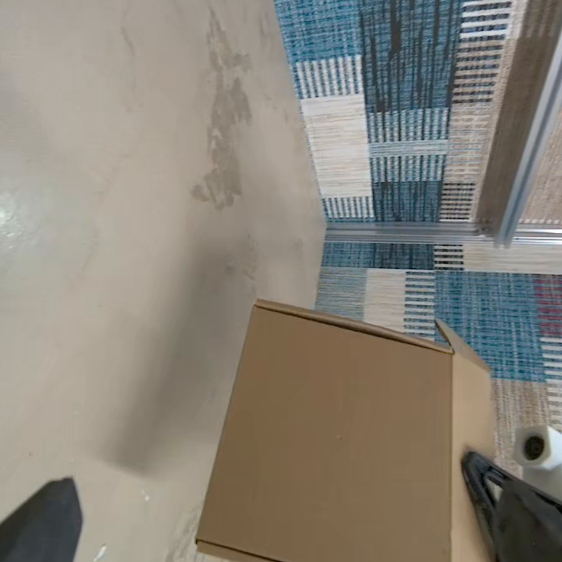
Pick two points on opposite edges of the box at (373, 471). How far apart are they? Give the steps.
Actual span ~ 16.0 cm
Endpoints: (223, 433), (467, 495)
Span in the image = sqrt((467 - 223)**2 + (495 - 433)**2) = 252 px
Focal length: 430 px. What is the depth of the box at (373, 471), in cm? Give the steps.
Distance = focal length * actual span / span in the image = 430 * 16.0 / 252 = 27.3 cm
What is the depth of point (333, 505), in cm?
26.0
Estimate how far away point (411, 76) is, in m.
0.679
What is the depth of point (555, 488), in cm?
33.2
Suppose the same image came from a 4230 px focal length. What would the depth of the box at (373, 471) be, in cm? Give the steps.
Distance = focal length * actual span / span in the image = 4230 * 16.0 / 252 = 268.6 cm
